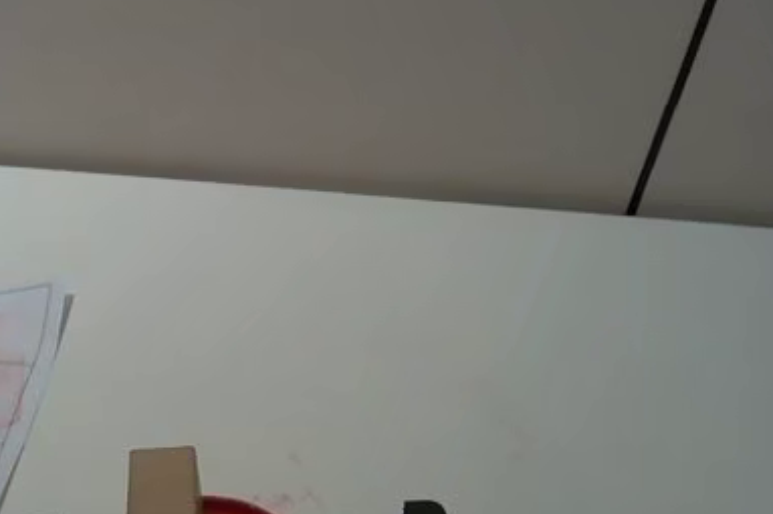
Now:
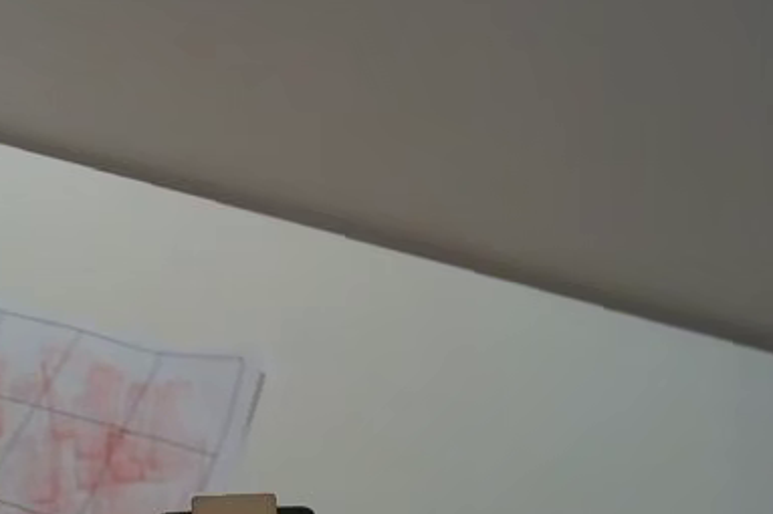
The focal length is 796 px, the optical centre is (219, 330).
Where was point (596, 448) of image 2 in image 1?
[356, 302]
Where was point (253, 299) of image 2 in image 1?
[55, 240]
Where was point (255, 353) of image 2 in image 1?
[60, 281]
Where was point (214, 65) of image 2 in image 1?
out of view
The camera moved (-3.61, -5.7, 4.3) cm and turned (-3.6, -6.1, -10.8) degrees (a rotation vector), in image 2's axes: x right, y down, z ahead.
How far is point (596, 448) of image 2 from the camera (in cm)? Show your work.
Same point in image 1: (356, 302)
Lens distortion: small
Corrected for the turn = (356, 302) rotated by (3.6, 6.1, 10.8) degrees = (453, 286)
Parallax in y = 286 − 448 = -162 px
Pixels from centre = 286 − 330 = -44 px
Depth = (focal length × move down − pixels from centre × move ahead) / parallax = (796 × (-5.7) − (-44) × 4.3) / (-162) = (-4537.2 − (-189.2)) / (-162) = -4348 / (-162) = 26.8 cm
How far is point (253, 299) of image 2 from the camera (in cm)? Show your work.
Same point in image 1: (55, 240)
Lens distortion: small
Corrected for the turn = (55, 240) rotated by (3.6, 6.1, 10.8) degrees = (164, 170)
Parallax in y = 170 − 299 = -129 px
Pixels from centre = 170 − 330 = -160 px
Depth = (focal length × move down − pixels from centre × move ahead) / parallax = (796 × (-5.7) − (-160) × 4.3) / (-129) = (-4537.2 − (-688)) / (-129) = -3849.2 / (-129) = 29.8 cm
